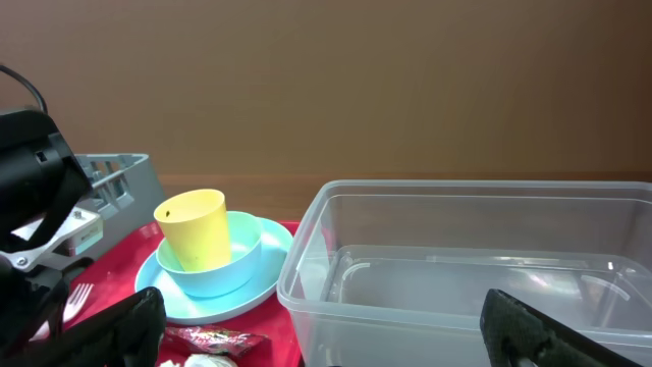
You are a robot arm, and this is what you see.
From the camera, how far is the spot at x=625, y=63? Answer in centimetres.
47.4

Any idea how far the spot at x=586, y=37 is from the spot at x=625, y=63? Answer in centimetres.
7.0

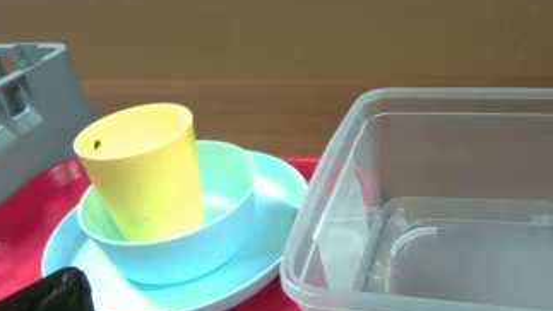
From the camera, how far is the spot at x=182, y=173? Answer in centimetres.
37.0

Any idea how far the spot at x=194, y=98 is from the spot at x=187, y=132? Answer in centimetres.
30.4

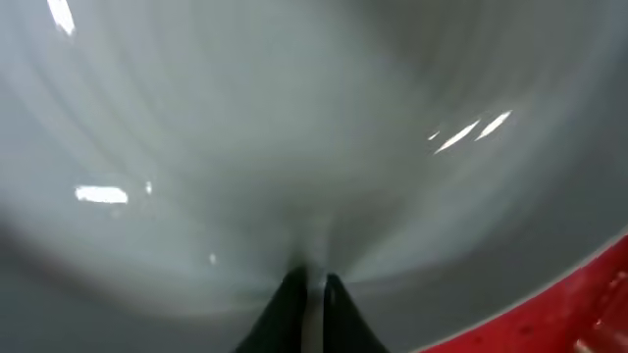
From the camera, how far is the spot at x=344, y=308? Answer in centimetres.
7.0

Any idea how far the spot at x=600, y=279 is from the spot at x=516, y=317? Answer in centimetres.
3.8

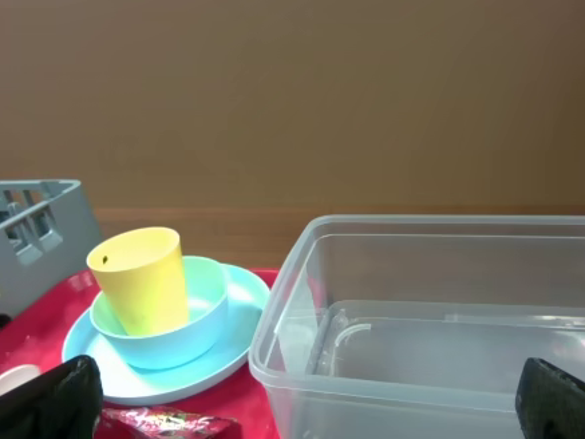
From the camera, how far is the spot at x=236, y=210? Answer in centimetres.
65.8

Any idea how far the spot at x=155, y=35 is from the spot at x=548, y=410? Answer in centimetres.
62.4

